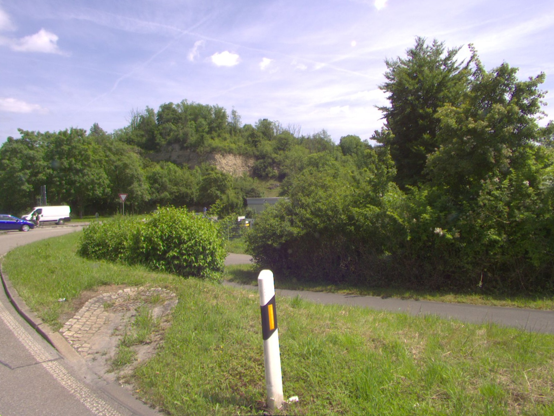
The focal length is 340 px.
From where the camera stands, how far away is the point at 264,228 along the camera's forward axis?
16248mm

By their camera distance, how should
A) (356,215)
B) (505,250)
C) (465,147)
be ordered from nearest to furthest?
(505,250) → (465,147) → (356,215)

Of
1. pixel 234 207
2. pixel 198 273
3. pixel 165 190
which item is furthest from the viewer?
pixel 165 190

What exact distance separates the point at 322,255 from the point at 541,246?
22.1 feet

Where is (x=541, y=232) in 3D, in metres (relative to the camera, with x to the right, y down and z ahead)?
(7.29, 0.64, 9.59)

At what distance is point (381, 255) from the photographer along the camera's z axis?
12170mm

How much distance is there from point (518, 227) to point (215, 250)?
8689 mm

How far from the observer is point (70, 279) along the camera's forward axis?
6.25 metres

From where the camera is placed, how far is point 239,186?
78725 millimetres

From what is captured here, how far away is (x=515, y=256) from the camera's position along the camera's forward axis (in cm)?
991

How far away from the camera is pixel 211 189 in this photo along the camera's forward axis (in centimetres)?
6542

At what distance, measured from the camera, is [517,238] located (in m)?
9.72

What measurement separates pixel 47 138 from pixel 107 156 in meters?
9.63

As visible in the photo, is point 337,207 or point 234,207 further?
point 234,207

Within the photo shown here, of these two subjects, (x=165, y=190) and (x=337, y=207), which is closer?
(x=337, y=207)

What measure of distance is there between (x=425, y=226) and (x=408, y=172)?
11.1 meters

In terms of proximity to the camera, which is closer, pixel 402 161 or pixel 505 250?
pixel 505 250

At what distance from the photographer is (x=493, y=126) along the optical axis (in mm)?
11307

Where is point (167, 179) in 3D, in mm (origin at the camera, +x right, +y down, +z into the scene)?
(-23705, -5867, 72802)

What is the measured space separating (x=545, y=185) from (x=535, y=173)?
1.44ft

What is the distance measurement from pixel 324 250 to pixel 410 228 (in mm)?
3709

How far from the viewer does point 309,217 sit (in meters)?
13.4

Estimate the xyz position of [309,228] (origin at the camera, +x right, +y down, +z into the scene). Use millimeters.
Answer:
(1292, 808, 13692)
